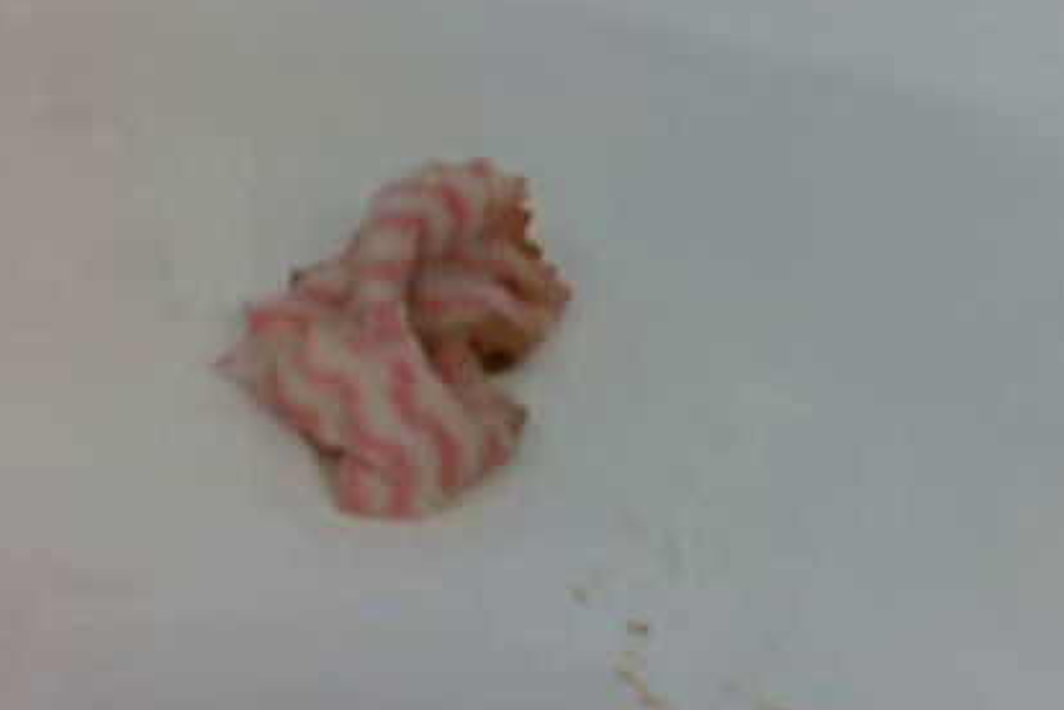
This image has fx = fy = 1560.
Is the rag's width under 54 millimetres?
a. No b. Yes
a.
Need depth of the rag from the camera.
a. 259 millimetres b. 384 millimetres
b.
